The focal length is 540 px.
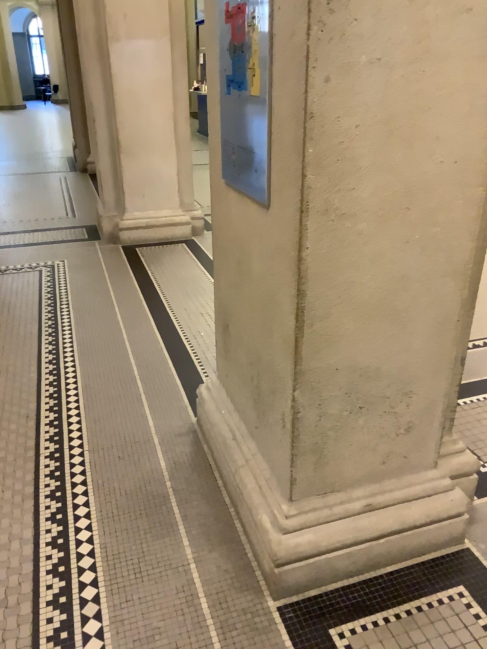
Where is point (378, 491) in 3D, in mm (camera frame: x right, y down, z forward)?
(444, 572, 1770)

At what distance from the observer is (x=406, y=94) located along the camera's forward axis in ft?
4.17

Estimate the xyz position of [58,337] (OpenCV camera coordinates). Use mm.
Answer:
(-1157, 124, 3391)

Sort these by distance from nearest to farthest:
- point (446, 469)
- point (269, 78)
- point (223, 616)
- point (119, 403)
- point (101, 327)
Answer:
point (269, 78) → point (223, 616) → point (446, 469) → point (119, 403) → point (101, 327)

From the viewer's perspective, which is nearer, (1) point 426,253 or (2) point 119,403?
(1) point 426,253

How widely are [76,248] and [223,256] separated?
10.7 feet

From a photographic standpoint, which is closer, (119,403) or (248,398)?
(248,398)

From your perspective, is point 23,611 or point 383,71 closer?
point 383,71

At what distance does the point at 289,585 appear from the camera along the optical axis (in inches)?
68.1

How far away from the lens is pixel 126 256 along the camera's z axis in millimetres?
4766

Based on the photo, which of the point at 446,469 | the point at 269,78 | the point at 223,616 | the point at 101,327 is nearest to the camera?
the point at 269,78

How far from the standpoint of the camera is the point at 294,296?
1.46 m

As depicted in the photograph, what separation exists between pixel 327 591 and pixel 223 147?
1.52 meters

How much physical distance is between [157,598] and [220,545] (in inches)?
11.3

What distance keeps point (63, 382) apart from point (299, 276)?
1890 mm

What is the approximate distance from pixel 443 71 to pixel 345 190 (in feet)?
1.16

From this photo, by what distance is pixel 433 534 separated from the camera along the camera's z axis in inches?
72.4

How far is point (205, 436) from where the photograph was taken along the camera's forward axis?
7.95 ft

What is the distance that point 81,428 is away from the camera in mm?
2520

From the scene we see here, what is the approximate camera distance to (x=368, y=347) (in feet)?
5.09

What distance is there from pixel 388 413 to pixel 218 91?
3.92ft

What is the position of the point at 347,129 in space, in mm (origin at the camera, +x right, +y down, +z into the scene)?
(246, -440, 1263)

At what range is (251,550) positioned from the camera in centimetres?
187
